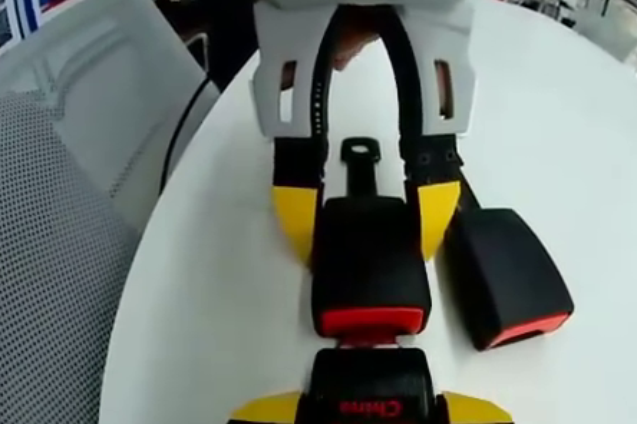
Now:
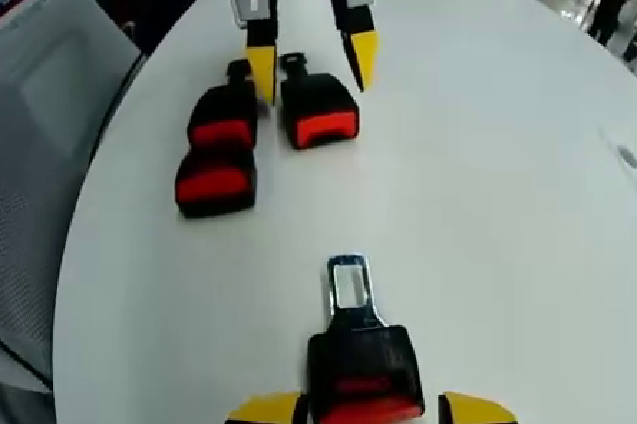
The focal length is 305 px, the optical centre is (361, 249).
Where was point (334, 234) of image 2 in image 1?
out of view
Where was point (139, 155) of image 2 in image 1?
[208, 282]
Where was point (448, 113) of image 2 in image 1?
[620, 275]
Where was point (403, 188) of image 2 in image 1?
[584, 406]
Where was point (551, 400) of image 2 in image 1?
out of view
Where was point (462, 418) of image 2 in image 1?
on the gripper
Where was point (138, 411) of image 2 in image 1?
out of view
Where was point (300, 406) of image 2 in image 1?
on the gripper
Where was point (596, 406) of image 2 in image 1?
out of view
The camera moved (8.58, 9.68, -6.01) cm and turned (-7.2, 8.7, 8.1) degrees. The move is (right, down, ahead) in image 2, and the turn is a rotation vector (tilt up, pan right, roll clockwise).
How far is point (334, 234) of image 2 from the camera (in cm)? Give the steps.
Same point in image 1: out of view, so can't triangulate
Depth ≈ 18.7 cm
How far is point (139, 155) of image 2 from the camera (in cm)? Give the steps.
Same point in image 1: (208, 282)
Lens distortion: too large to triangulate
Depth ≈ 20.8 cm
